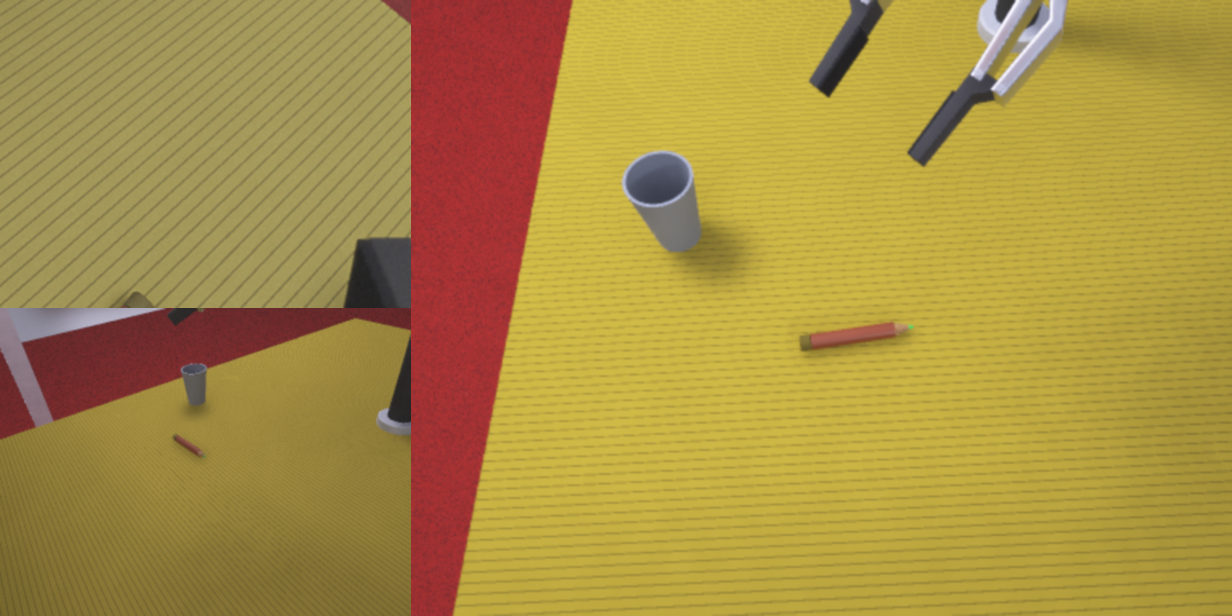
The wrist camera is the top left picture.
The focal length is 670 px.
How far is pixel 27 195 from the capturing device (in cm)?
41.6

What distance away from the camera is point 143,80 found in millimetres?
463

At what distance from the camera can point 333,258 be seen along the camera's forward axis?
442mm

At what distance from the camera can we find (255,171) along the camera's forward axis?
17.87 inches

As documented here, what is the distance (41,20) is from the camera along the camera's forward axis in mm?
465

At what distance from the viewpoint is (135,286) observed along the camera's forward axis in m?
0.41

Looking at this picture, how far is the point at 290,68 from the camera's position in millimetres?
491

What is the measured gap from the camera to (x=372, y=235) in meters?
0.45
